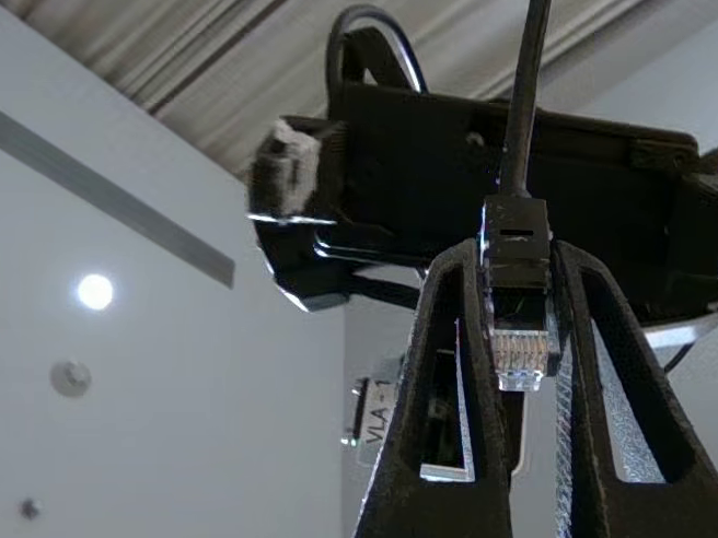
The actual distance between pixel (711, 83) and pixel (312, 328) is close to 61.3 inches.
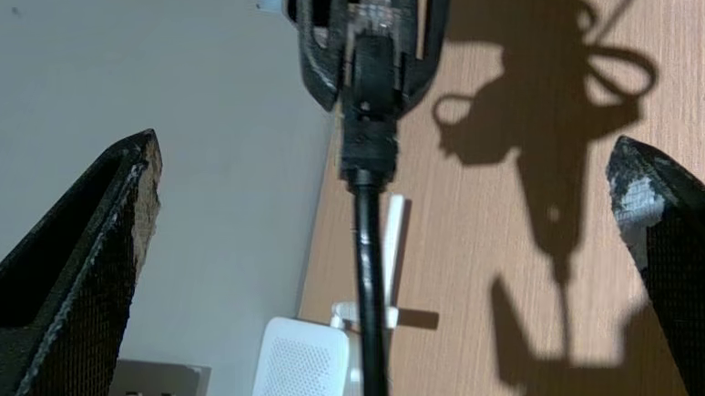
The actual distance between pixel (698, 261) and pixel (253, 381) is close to 22.2 inches.
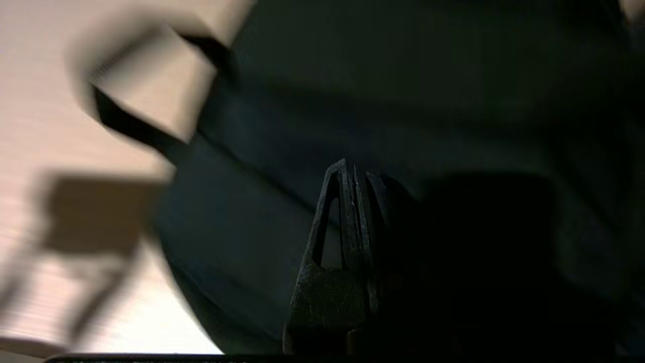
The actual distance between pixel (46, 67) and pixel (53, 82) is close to 1.1 inches.
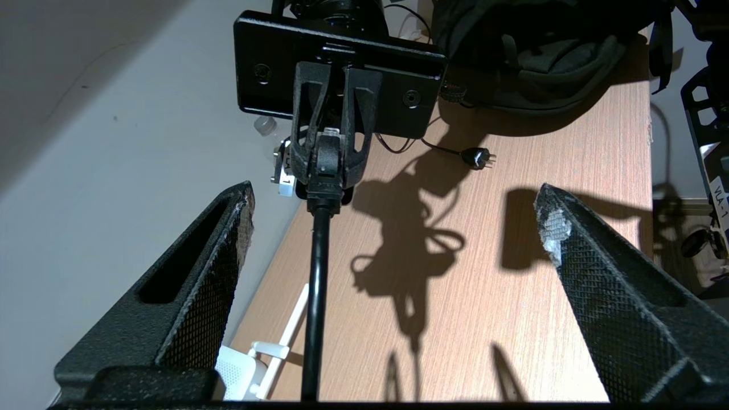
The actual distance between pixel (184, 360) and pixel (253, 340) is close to 22.8 inches.
